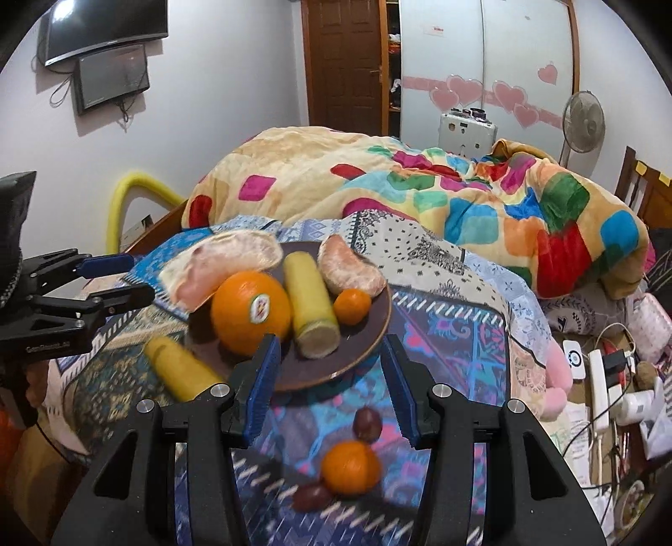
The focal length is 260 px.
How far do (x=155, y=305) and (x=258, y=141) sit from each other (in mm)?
649

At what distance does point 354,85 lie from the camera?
6.583 feet

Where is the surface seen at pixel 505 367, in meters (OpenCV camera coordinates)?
(0.159, 0.080, 0.184)

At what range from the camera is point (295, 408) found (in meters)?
0.177

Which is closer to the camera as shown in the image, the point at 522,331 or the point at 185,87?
the point at 522,331

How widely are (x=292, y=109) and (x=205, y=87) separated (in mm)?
1229

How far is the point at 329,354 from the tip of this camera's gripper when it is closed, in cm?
7.8

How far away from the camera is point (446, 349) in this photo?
0.208m

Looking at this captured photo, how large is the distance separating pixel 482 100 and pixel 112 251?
96.66 inches

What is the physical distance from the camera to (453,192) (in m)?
0.520

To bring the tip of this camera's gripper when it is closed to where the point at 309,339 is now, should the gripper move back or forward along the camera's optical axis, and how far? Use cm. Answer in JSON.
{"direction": "forward", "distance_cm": 6.3}

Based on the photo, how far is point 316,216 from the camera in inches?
19.48

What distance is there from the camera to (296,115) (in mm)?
2338

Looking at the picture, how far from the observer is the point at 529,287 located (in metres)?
0.388

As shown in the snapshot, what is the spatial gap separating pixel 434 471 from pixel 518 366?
40.7cm

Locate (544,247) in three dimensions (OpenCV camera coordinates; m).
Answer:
(0.432, -0.063, 0.383)

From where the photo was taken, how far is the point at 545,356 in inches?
13.18

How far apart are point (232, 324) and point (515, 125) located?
6.974 feet

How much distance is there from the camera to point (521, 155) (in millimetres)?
615

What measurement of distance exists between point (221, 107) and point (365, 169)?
141.9 cm

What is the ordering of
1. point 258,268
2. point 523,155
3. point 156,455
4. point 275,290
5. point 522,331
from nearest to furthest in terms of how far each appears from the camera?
point 156,455
point 275,290
point 258,268
point 522,331
point 523,155

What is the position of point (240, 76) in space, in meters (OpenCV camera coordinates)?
(-0.657, -1.524, 1.434)

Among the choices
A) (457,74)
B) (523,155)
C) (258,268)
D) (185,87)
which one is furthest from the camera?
(457,74)

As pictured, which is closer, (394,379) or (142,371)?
(394,379)

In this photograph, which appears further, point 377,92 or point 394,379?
point 377,92

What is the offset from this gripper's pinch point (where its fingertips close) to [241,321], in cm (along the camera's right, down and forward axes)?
(-6.1, -0.7, 4.2)

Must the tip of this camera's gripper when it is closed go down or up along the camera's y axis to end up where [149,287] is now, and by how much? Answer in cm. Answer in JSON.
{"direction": "up", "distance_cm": 3.0}
